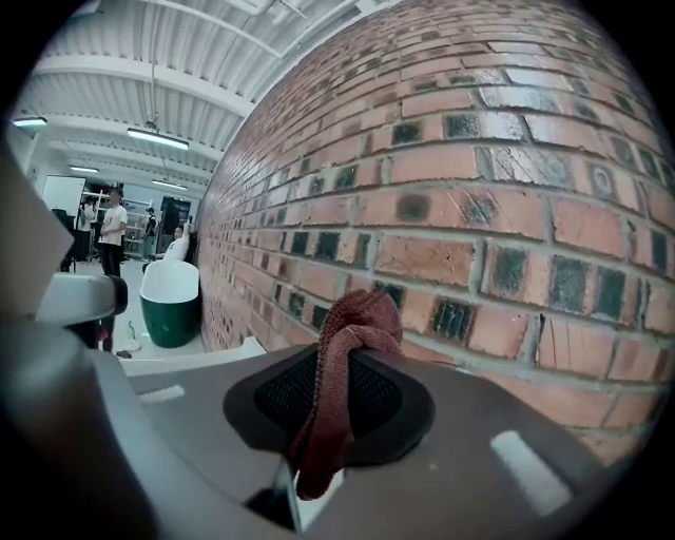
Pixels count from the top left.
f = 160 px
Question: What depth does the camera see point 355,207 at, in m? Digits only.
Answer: 0.233

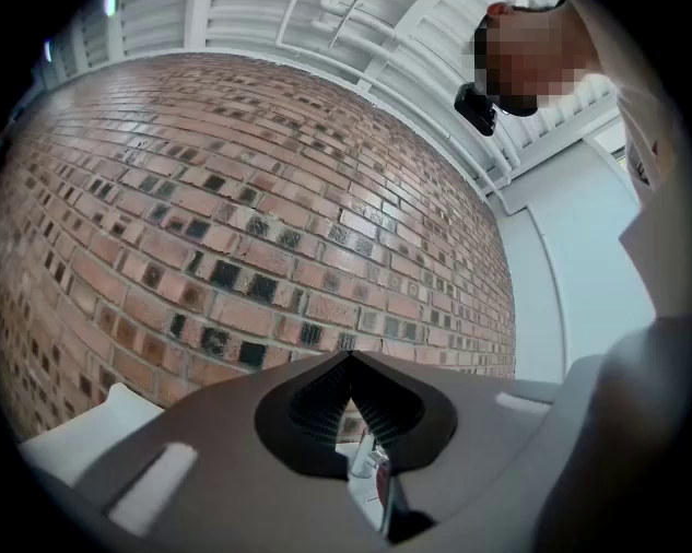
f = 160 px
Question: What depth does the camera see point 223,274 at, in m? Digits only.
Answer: 0.270

